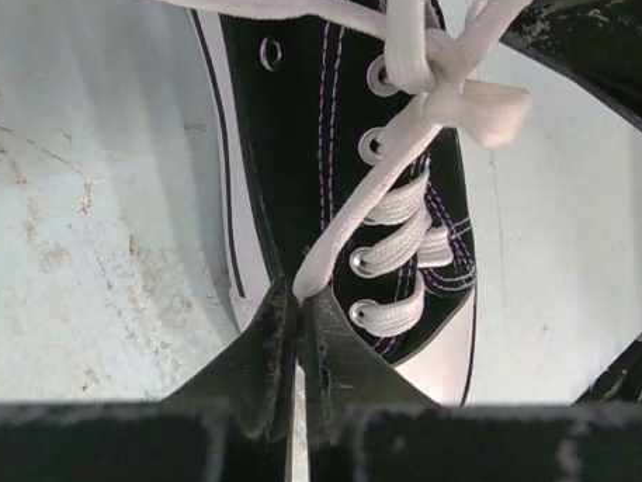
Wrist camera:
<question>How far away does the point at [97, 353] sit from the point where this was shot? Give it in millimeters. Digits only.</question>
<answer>168</answer>
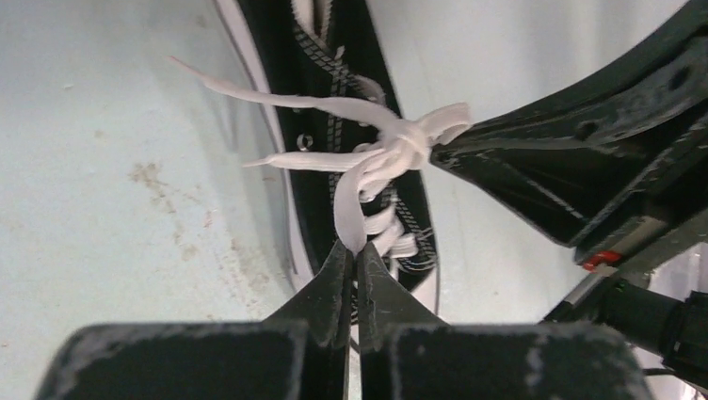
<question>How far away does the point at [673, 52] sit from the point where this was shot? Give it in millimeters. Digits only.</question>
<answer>128</answer>
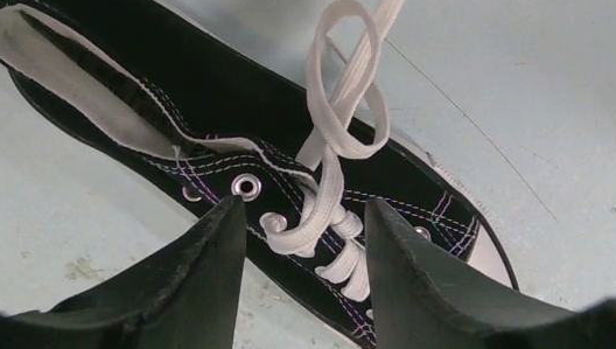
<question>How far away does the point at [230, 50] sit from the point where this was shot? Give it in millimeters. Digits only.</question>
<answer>194</answer>
